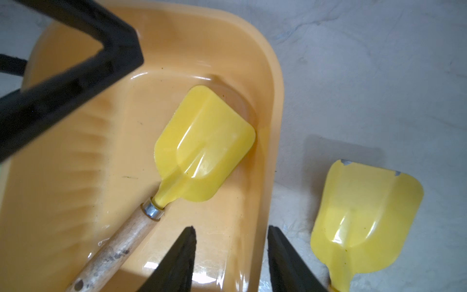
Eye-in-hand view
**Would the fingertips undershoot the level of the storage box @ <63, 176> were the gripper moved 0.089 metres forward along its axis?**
no

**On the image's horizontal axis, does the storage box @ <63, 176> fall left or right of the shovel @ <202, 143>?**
left

